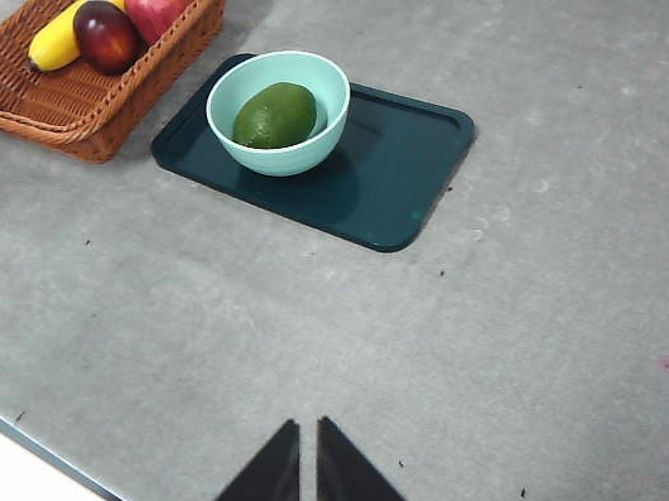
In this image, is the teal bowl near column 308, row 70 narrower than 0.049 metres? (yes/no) No.
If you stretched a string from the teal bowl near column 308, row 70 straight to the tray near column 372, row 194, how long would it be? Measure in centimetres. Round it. 12 centimetres.
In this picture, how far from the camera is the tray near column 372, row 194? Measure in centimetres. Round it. 49 centimetres.
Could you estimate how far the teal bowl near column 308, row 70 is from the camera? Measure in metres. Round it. 0.50 metres.
